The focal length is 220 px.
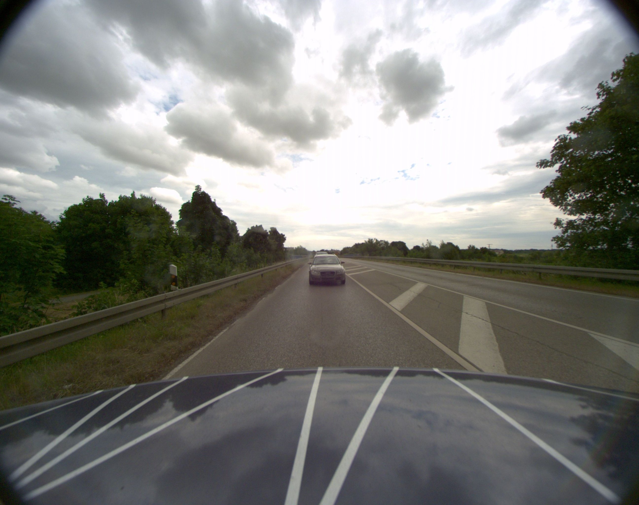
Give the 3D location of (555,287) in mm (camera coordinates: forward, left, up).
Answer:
(8431, -8827, -1216)

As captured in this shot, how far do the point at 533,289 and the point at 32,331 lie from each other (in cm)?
1401

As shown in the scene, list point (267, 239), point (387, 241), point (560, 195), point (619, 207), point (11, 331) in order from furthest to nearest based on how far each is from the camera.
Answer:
point (387, 241)
point (267, 239)
point (560, 195)
point (619, 207)
point (11, 331)

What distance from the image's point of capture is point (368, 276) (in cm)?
1473

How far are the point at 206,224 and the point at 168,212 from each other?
9842 millimetres

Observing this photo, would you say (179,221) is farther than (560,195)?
Yes

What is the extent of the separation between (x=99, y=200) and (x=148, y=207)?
418cm

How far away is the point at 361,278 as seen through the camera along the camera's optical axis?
536 inches

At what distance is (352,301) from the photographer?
7.48 m

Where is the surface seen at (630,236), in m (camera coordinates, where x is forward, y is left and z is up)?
(8.27, -11.41, 0.69)

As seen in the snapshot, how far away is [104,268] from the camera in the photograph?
2057cm

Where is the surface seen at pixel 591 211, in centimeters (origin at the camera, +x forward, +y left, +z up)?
(1050, -1266, 204)

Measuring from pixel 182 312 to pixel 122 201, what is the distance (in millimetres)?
23059

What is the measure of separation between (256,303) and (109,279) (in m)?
21.2

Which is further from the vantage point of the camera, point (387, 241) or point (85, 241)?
point (387, 241)

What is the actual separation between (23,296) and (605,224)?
17.7m

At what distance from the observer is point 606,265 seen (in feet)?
28.9

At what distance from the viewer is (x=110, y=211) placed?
21.5 m

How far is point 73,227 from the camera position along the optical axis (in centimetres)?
1914

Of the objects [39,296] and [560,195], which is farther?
[560,195]

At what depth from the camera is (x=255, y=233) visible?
134 ft

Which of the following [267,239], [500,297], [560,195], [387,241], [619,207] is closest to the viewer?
[500,297]

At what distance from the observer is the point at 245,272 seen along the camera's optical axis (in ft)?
48.2
